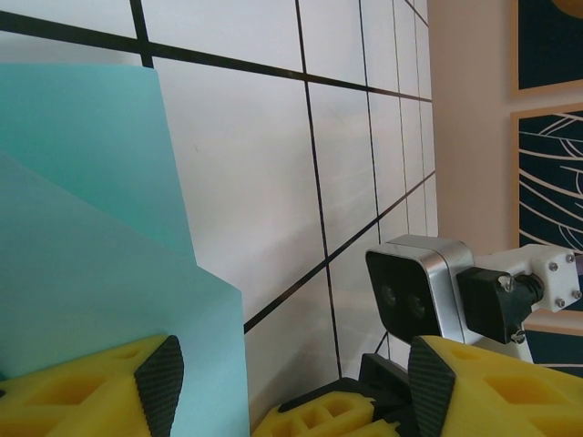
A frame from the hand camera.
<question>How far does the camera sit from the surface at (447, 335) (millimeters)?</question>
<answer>135mm</answer>
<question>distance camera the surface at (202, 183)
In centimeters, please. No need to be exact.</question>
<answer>12cm</answer>
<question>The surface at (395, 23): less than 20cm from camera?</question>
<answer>No</answer>
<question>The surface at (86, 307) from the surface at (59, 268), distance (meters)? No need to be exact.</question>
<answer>0.01m</answer>
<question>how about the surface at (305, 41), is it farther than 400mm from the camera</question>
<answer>No</answer>
